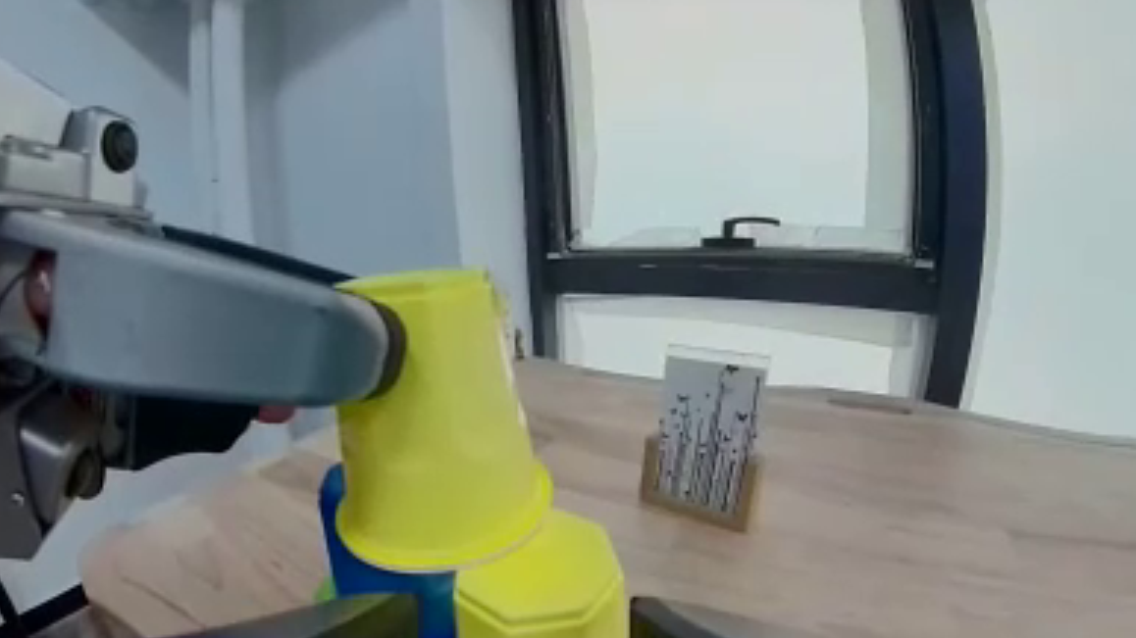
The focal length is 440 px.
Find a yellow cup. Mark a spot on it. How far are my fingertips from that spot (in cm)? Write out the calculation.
Where the fingertips would meet: pixel (497, 587), depth ≈ 10.7 cm
Yellow cup: pixel (448, 483), depth ≈ 11.5 cm
Forward = object depth - fingertip depth = 11.5 - 10.7 = 0.8 cm
Right of the fingertips ≈ -1.3 cm
Down from the fingertips ≈ -2.5 cm
Total distance = sqrt(forward^2 + right^2 + down^2) = sqrt(0.8^2 + (-1.3)^2 + (-2.5)^2) = 2.9 cm
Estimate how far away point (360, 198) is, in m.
1.030
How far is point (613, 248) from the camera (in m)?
1.045
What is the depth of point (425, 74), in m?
0.799
